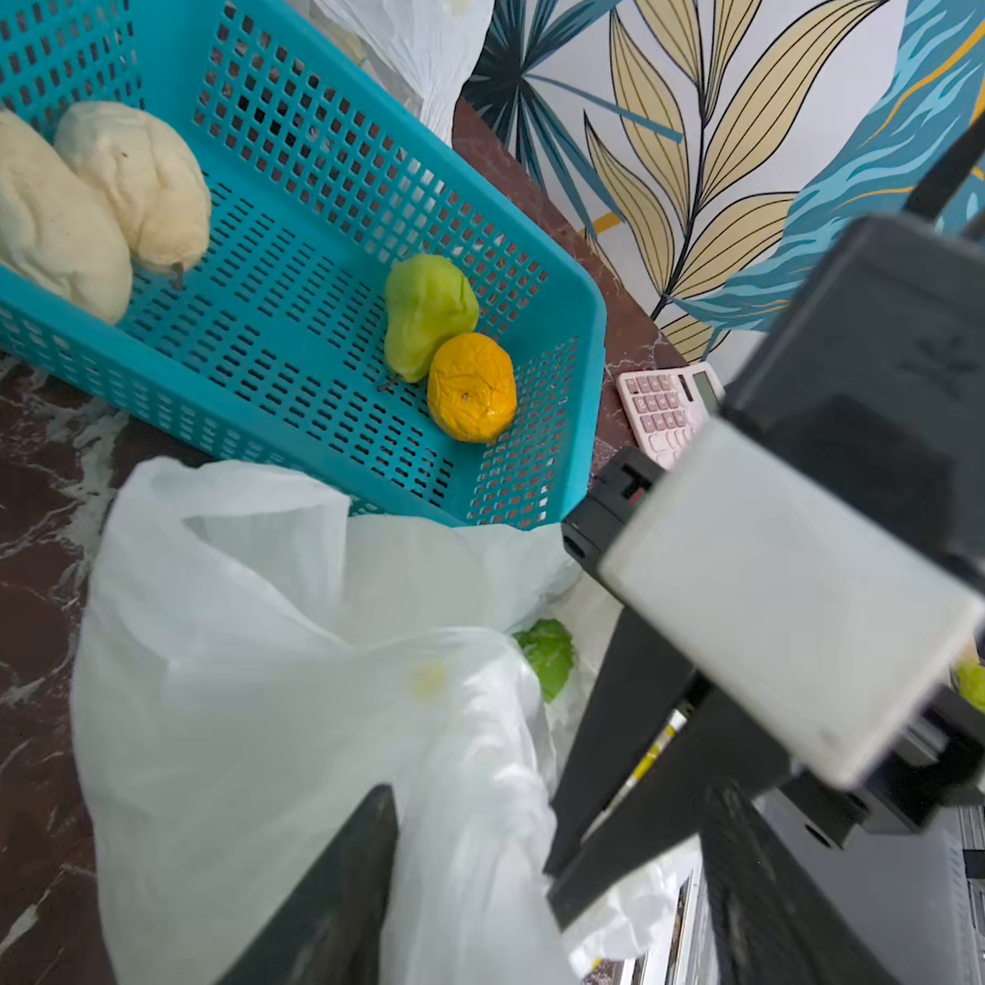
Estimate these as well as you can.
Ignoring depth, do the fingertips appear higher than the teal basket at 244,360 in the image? no
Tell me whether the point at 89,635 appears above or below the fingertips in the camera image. above
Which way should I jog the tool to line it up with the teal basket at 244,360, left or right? left
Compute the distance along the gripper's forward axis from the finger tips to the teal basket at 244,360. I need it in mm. 285 millimetres
